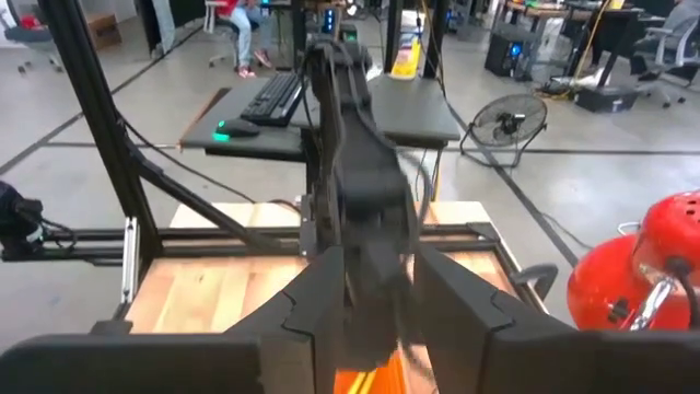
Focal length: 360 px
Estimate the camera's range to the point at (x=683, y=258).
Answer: approx. 0.21 m
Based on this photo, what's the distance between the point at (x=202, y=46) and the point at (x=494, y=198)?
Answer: approx. 4.60 m
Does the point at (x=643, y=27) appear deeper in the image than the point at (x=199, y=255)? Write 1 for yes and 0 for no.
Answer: 1
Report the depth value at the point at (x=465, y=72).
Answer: approx. 4.77 m
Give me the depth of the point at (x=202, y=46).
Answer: approx. 5.05 m
